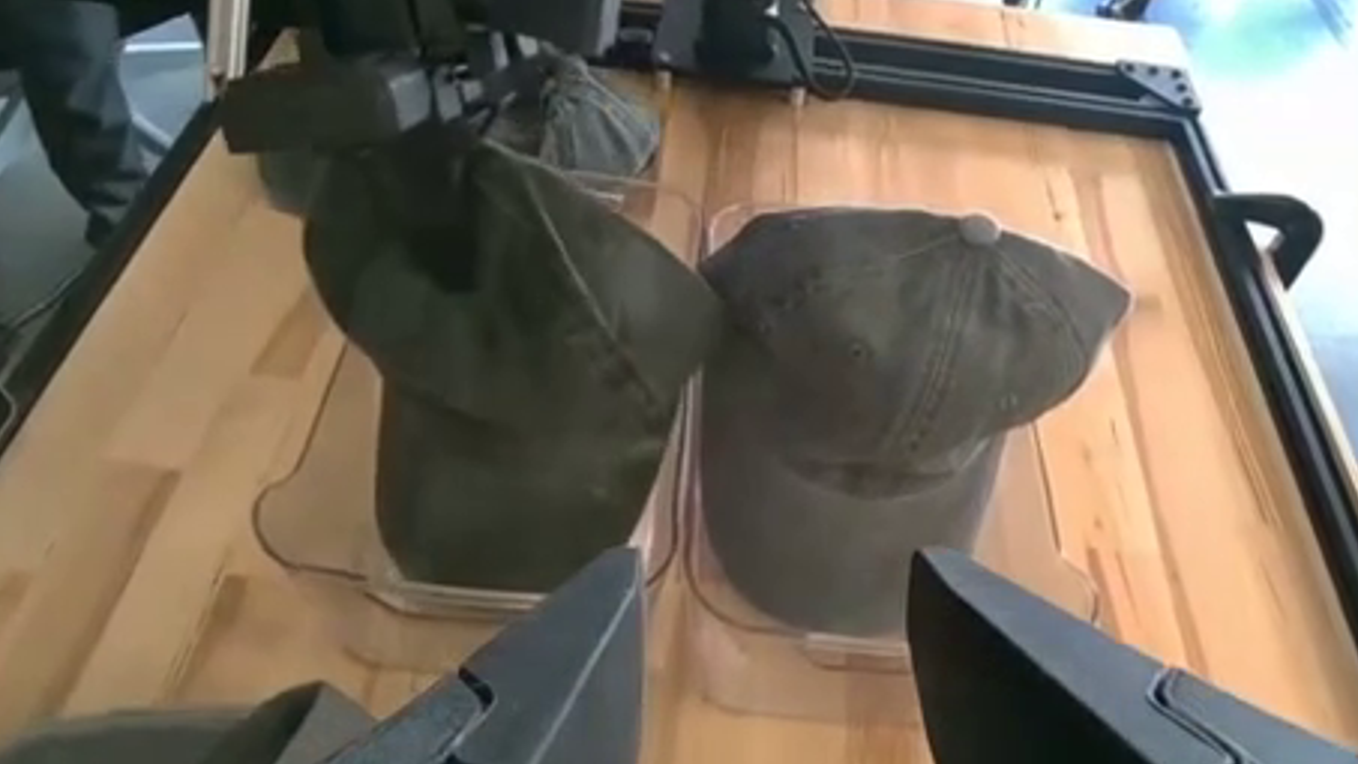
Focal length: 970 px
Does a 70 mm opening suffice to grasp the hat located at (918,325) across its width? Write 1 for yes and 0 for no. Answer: 0
